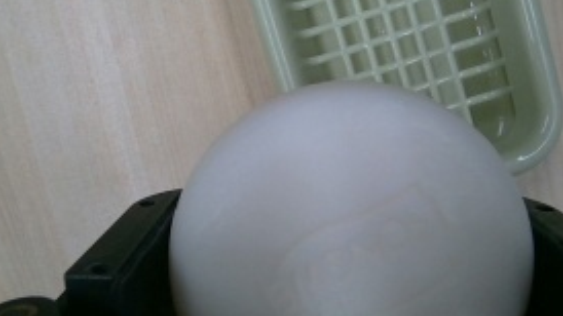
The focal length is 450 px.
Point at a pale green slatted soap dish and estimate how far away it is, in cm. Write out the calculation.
Location: (407, 13)
Edges: (270, 55), (549, 55)
Apparent span = 549 − 270 = 279 px
Actual span ≈ 8.8 cm
Depth = focal length × actual span ÷ apparent span = 450 × 8.8 ÷ 279 = 14.2 cm
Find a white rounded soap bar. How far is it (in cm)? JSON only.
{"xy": [352, 243], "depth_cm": 6.5}
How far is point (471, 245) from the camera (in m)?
0.068
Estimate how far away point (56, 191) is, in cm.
17.6
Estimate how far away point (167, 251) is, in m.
0.079
